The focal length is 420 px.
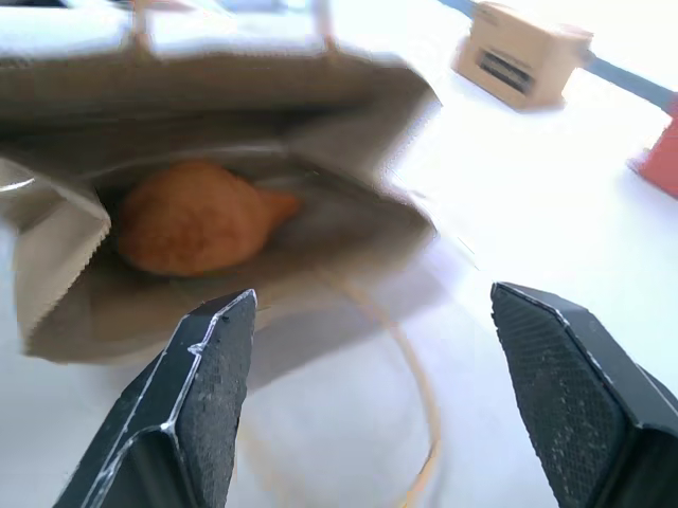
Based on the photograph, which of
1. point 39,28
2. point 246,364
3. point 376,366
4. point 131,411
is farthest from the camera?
point 376,366

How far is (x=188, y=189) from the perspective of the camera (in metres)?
0.18

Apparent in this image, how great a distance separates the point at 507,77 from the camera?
51.0 cm

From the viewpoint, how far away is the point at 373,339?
215mm

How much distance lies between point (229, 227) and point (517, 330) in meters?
0.14

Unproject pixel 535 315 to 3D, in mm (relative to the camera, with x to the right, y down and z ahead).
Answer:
(40, 12, 81)

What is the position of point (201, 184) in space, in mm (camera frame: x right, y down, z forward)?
(-59, -31, 188)

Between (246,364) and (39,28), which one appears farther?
(39,28)

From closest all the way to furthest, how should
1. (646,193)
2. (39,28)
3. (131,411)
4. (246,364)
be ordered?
(131,411) → (246,364) → (39,28) → (646,193)

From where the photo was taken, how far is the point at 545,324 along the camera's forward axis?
77 millimetres

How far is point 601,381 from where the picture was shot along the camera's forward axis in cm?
6.3

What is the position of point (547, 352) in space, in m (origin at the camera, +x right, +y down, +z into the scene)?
(0.039, 0.018, 0.076)

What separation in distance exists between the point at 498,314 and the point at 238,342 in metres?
0.06

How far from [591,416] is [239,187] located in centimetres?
16.9

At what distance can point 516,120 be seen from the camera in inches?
18.38

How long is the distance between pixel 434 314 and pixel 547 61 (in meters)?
0.40

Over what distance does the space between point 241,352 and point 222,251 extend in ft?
0.36

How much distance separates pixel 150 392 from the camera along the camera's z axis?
0.205 feet

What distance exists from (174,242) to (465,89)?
44.9 cm

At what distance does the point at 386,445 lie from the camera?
175 mm

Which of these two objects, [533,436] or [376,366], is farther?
[376,366]

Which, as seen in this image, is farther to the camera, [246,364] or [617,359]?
[246,364]

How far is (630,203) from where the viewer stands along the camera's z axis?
377 millimetres
